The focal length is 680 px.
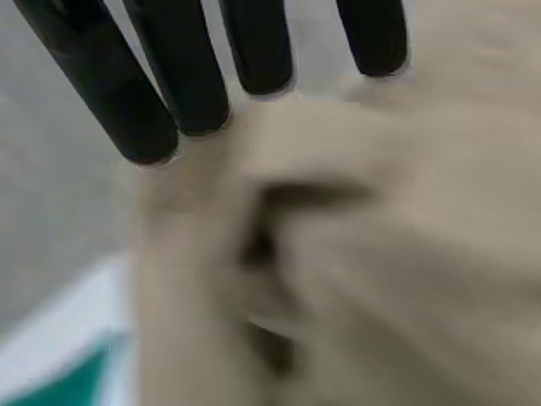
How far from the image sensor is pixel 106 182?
0.71m

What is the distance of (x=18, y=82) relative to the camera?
0.66 m

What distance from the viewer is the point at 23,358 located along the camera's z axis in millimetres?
615

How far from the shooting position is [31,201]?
683 mm

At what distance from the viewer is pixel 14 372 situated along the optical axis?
0.60 meters

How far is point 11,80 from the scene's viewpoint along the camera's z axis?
659mm

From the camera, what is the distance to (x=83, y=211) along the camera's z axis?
70.5 centimetres
